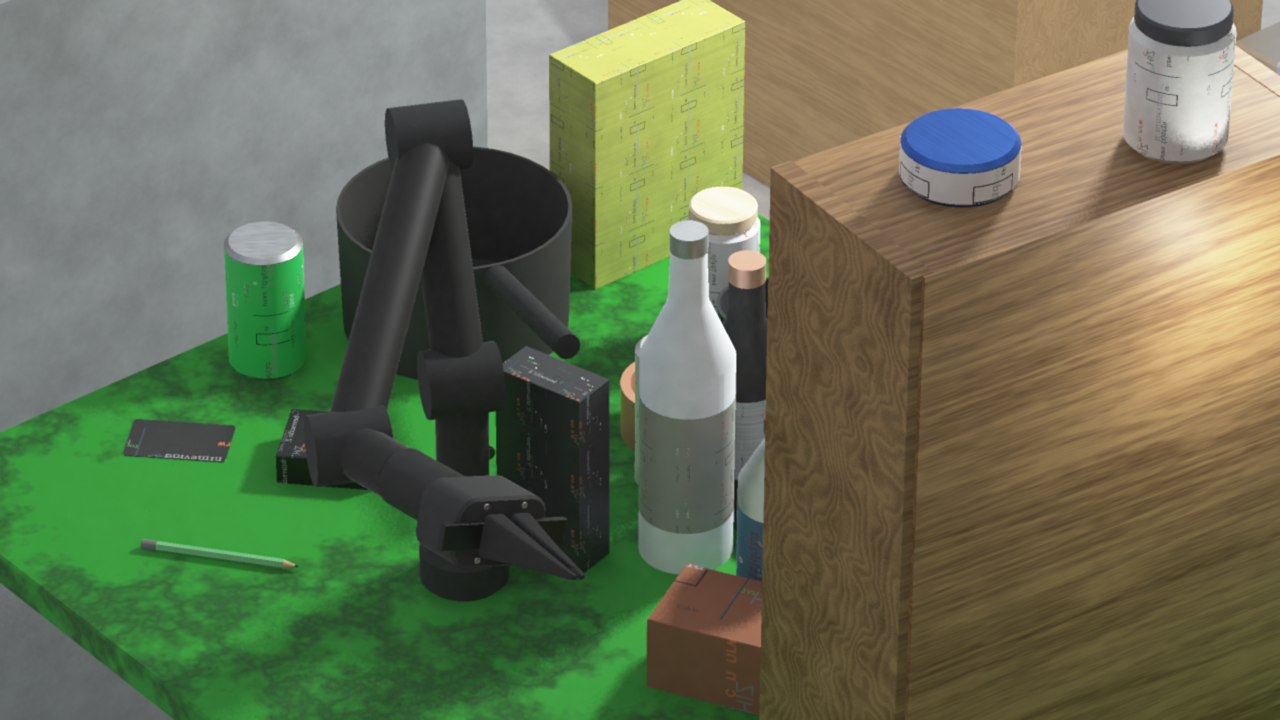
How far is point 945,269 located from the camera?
3649 millimetres

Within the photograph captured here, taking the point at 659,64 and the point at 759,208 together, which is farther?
the point at 759,208

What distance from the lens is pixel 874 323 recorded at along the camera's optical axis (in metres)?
3.70

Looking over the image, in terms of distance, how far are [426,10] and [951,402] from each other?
1315 mm

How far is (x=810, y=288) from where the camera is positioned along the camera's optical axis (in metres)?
3.76

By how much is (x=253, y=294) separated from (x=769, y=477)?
27.48 inches

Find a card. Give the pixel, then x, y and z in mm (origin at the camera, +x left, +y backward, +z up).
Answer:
(179, 440), at (382, -4415, -67)

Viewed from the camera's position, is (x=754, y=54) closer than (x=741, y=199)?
No

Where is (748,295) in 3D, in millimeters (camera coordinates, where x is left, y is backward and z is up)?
(-86, -4222, 51)

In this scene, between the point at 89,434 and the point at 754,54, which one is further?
the point at 754,54

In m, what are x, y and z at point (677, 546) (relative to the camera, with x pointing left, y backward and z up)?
(-0.030, -4.246, -0.149)

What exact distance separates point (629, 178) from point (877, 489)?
2.844 feet

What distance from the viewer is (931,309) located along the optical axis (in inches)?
143.98

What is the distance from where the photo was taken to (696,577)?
4.14 meters

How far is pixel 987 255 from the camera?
3664 millimetres

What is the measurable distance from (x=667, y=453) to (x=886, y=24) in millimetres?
1948

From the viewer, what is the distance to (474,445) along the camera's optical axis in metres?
4.16

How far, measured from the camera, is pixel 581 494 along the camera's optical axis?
421.4 cm
